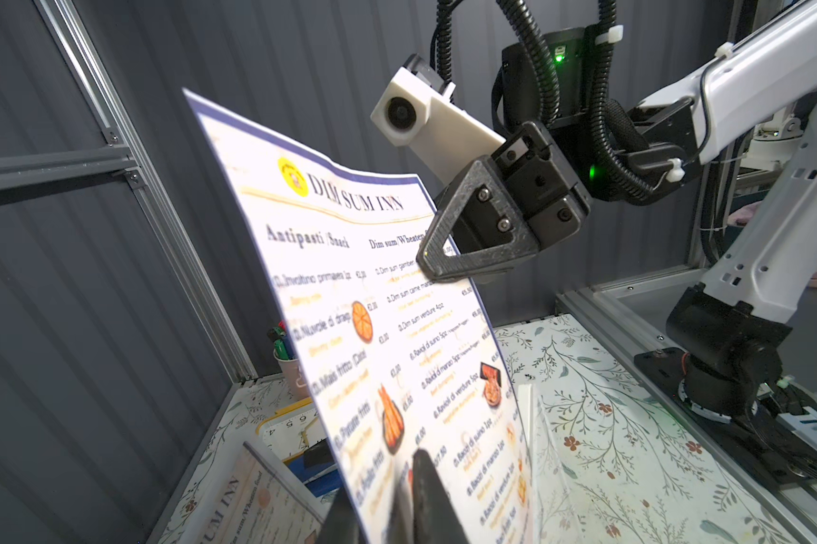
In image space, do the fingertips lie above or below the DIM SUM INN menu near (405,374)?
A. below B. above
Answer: A
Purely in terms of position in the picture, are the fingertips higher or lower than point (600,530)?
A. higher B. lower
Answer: A
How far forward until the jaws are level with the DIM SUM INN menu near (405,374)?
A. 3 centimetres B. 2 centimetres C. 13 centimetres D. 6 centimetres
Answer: A
